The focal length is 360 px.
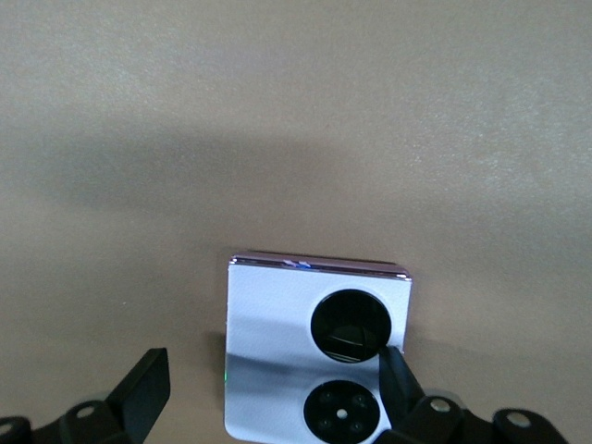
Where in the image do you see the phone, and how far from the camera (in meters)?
(317, 348), 0.143 meters

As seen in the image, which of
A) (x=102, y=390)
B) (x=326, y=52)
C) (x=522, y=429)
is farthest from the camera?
(x=102, y=390)

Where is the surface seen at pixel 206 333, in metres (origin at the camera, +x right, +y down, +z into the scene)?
(-0.043, 0.051, 0.167)

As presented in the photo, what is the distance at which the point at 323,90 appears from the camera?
0.141m

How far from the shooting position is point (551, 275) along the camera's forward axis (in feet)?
0.478

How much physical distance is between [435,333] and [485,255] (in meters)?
0.040

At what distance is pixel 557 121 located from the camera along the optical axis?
0.443 feet

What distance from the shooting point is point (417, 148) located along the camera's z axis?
0.142 m

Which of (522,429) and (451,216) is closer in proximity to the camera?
(522,429)

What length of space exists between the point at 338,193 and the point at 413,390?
0.254 ft

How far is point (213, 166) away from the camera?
152 millimetres

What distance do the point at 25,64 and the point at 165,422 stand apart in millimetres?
177

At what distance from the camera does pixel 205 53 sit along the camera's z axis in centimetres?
14.3

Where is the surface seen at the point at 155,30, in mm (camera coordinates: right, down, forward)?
(-58, -78, 144)

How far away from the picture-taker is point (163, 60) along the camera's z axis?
0.146 m

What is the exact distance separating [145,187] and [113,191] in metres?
0.016

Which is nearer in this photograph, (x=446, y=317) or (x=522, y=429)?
(x=522, y=429)

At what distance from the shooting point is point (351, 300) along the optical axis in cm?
13.8
